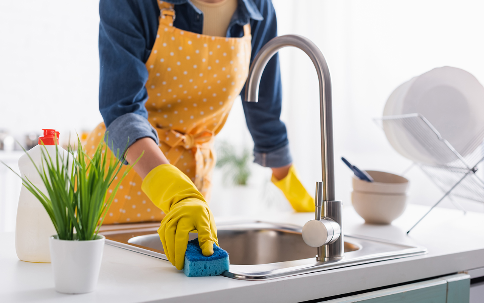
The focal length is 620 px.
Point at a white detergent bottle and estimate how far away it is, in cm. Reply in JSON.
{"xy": [32, 207], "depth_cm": 111.5}
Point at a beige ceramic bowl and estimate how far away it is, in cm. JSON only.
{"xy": [380, 197], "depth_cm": 161.6}
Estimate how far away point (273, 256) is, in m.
1.565
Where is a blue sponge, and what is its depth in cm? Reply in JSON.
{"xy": [203, 261], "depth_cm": 105.9}
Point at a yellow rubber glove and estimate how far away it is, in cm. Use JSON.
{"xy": [180, 213], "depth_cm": 112.4}
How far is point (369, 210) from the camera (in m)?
1.640
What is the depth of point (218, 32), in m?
1.704
